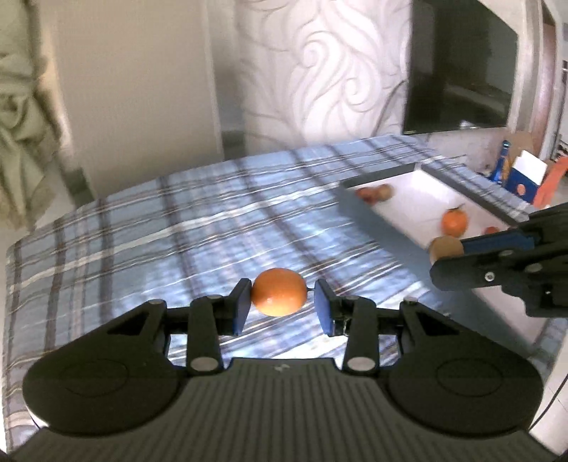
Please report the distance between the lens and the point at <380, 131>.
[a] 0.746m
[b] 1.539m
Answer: a
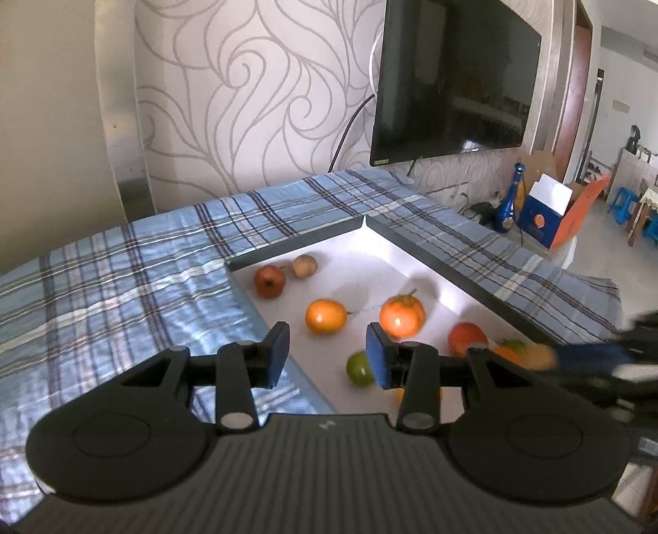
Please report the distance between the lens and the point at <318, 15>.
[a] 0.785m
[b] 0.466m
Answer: b
